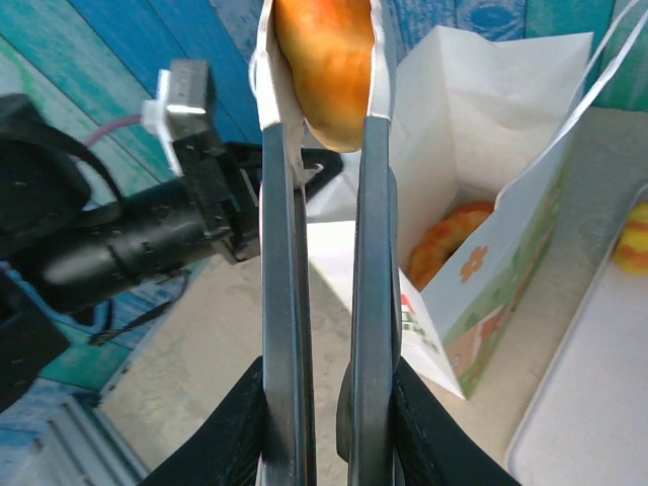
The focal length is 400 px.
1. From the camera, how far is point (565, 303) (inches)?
16.6
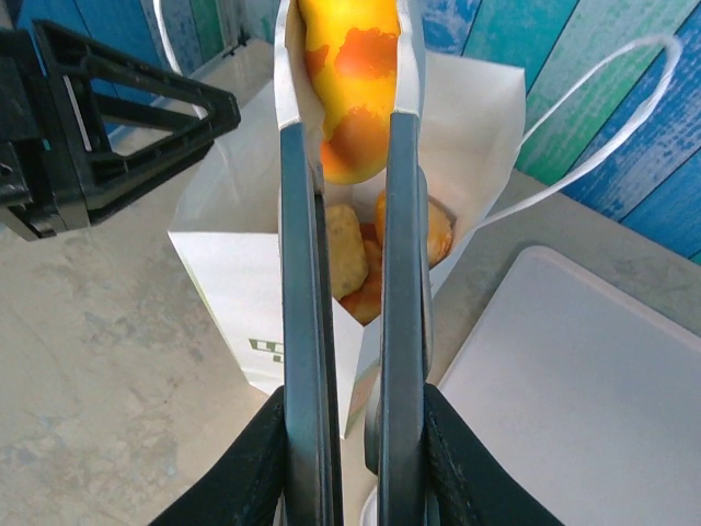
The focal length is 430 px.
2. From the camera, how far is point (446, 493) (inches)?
2.5
